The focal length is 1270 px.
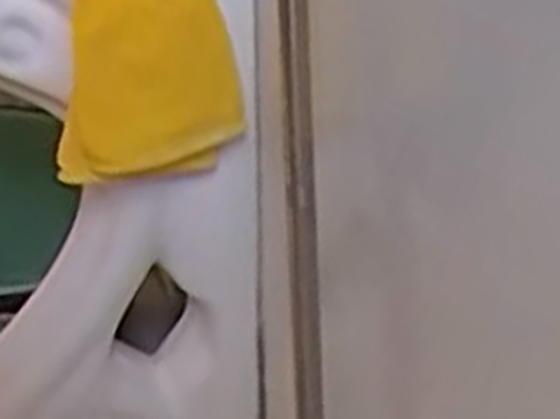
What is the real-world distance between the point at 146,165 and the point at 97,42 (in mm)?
89

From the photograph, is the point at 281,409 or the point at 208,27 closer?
the point at 208,27

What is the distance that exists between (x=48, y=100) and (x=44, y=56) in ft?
0.118

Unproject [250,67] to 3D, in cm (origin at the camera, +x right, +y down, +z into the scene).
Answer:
(-2.2, -10.3, 91.4)

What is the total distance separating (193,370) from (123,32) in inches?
14.78

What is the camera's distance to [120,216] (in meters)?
0.981

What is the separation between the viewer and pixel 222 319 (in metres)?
1.057

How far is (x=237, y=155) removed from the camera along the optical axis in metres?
0.962

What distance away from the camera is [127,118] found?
84.9cm

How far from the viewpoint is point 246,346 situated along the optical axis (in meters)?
1.074

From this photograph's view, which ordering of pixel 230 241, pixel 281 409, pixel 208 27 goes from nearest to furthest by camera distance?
pixel 208 27 → pixel 230 241 → pixel 281 409

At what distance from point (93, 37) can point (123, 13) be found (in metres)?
0.026

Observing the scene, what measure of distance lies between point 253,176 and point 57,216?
1.808 ft

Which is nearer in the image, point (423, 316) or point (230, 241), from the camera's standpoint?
point (423, 316)

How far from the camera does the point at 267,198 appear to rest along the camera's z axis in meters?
0.974

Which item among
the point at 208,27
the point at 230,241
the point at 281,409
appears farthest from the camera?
the point at 281,409

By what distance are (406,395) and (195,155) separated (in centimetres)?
21.8

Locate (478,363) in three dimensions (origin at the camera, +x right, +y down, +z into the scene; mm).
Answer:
(130, 101, 833)

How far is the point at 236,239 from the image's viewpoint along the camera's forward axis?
3.267 ft

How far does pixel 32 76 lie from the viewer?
2.798 ft

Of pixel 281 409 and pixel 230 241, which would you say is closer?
pixel 230 241

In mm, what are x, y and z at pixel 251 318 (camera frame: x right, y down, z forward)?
(-23, 89, 1050)

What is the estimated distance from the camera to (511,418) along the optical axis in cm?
82.0
